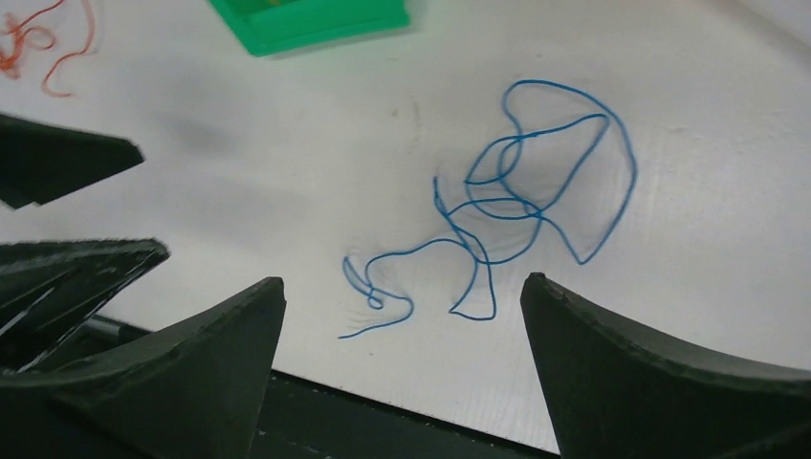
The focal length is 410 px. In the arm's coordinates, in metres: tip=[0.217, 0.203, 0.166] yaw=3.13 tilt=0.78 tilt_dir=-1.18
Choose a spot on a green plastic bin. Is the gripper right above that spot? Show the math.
Green plastic bin: at (277, 26)
Going straight down, the gripper lands at: (478, 219)
Offset right in the picture: about -0.126 m
Offset up in the picture: about 0.128 m
Picture right, in the arm's axes = (cos(yaw), sin(yaw)) = (cos(3.13), sin(3.13)) = (-1.000, 0.012)
Picture up, in the arm's axes = (-sin(yaw), cos(yaw)) = (-0.012, -1.000)
Move = offset right * picture right + offset up * picture up = -0.126 * (-1.000, 0.012) + 0.128 * (-0.012, -1.000) = (0.124, -0.130) m
New position = tip + move = (0.217, 0.203) + (0.124, -0.130) = (0.341, 0.073) m
Length of the move = sqrt(0.124^2 + (-0.130)^2) = 0.180 m
Lined up (within 0.02 m)? 0.180 >= 0.02, so no
